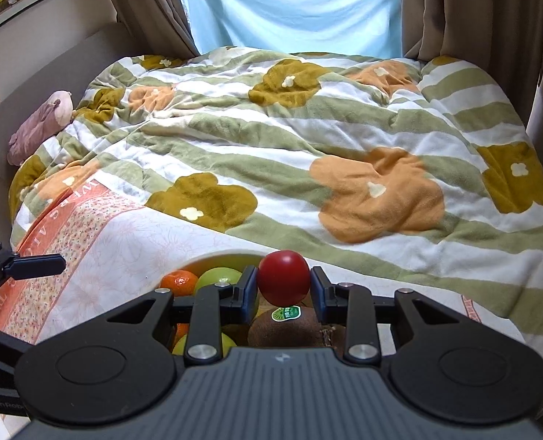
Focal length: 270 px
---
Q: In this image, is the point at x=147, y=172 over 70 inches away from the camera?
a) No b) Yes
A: a) No
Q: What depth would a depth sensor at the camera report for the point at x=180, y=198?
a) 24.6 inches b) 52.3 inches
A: a) 24.6 inches
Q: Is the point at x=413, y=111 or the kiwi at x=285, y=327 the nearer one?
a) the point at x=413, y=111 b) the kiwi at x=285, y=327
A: b) the kiwi at x=285, y=327
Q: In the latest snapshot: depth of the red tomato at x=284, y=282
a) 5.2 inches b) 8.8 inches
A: a) 5.2 inches
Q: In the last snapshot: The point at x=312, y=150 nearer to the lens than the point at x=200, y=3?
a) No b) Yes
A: b) Yes
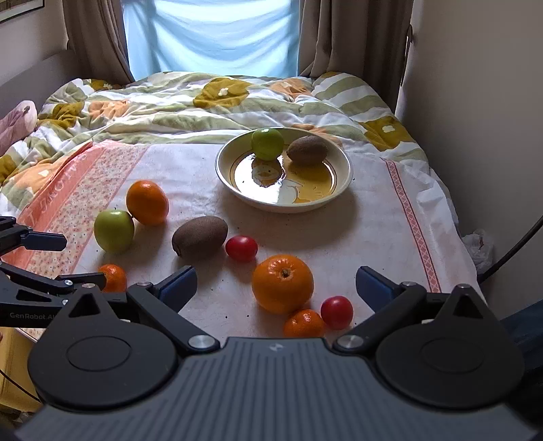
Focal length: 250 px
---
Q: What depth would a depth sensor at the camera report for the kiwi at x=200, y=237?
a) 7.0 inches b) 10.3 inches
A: b) 10.3 inches
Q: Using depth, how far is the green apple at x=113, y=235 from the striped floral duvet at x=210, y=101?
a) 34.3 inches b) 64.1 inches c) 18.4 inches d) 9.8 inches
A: a) 34.3 inches
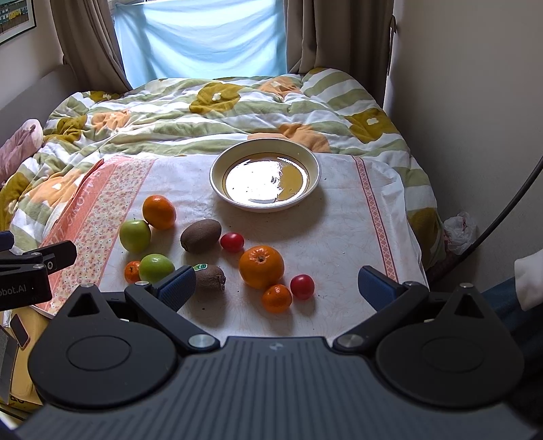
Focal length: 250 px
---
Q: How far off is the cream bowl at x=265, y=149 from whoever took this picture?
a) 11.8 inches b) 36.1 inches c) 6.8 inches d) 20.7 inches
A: d) 20.7 inches
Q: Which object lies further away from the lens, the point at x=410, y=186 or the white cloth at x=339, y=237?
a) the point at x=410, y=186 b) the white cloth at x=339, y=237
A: a) the point at x=410, y=186
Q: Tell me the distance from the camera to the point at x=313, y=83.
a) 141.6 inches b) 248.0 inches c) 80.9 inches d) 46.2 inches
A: d) 46.2 inches
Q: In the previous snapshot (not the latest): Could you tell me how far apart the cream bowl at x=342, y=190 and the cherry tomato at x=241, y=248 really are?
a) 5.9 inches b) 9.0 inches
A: a) 5.9 inches
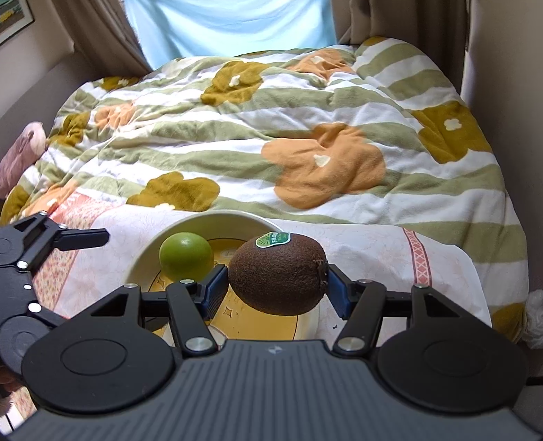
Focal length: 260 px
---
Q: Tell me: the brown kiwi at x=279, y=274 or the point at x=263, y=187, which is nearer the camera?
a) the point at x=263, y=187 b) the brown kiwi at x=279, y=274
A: b) the brown kiwi at x=279, y=274
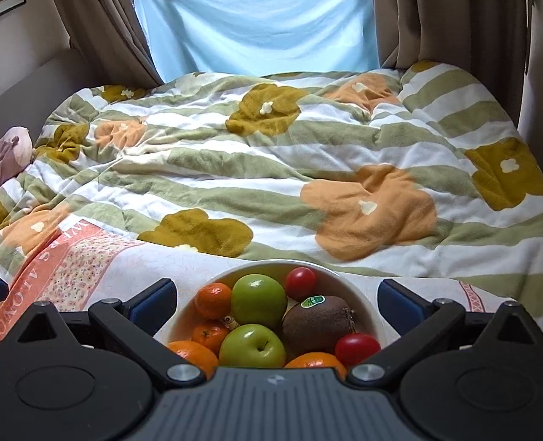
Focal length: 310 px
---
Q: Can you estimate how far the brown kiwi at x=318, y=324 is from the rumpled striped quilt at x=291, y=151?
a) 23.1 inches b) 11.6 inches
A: a) 23.1 inches
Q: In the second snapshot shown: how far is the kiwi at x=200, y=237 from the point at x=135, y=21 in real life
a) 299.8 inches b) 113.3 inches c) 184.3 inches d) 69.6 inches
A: d) 69.6 inches
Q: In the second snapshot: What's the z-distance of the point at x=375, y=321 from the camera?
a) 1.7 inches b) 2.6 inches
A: b) 2.6 inches
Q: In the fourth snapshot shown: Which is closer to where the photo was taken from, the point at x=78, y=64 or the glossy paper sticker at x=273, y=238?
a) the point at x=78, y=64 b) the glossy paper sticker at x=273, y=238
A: b) the glossy paper sticker at x=273, y=238
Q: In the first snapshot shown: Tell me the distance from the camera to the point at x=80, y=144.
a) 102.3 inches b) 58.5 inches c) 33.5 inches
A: c) 33.5 inches
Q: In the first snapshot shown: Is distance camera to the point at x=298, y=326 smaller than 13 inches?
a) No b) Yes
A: b) Yes
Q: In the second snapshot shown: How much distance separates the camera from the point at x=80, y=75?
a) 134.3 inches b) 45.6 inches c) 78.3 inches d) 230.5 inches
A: b) 45.6 inches
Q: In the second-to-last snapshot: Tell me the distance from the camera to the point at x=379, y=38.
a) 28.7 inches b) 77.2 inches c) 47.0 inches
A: a) 28.7 inches
